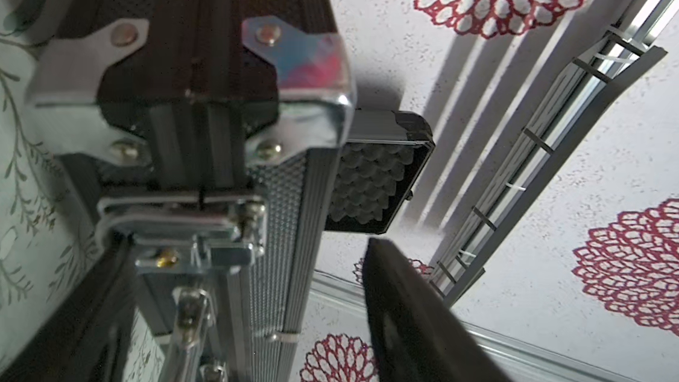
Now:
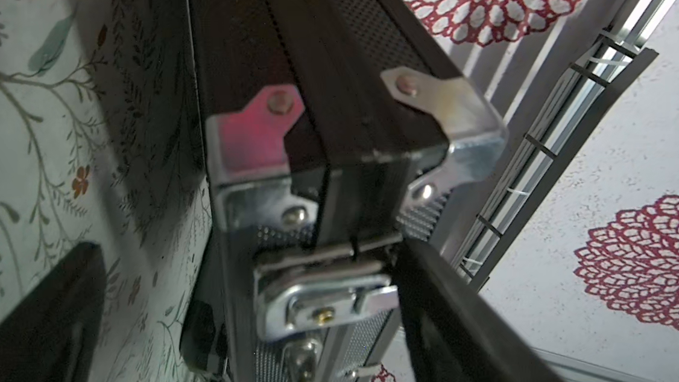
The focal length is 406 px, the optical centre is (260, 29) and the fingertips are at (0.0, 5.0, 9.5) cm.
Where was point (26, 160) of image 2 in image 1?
[1, 117]
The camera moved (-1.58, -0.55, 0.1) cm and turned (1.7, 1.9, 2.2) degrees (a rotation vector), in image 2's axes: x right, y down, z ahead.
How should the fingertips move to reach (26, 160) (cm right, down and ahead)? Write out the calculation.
Match in image 1: (1, 117)
Lens distortion: small
Without the rotation = (1, 117) rotated by (-1.7, -1.9, -2.2) degrees = (-16, 142)
Parallax in x = -16 − 26 = -42 px
Pixels from centre = -16 − 260 = -276 px
Depth = (focal length × move right − pixels from centre × move ahead) ÷ parallax = (406 × (-1.58) − (-276) × 0.1) ÷ (-42) = (-641.48 − (-27.6)) ÷ (-42) = -613.88 ÷ (-42) = 14.6 cm
Right of the camera ≈ -8.4 cm
Down from the camera ≈ 4.4 cm
From the fingertips = (right, down, depth) − fingertips = (-8.4, 4.4, 14.6) − (0.0, 5.0, 9.5) = (-8.4, -0.6, 5.1) cm
Is that point where the fingertips would close? no
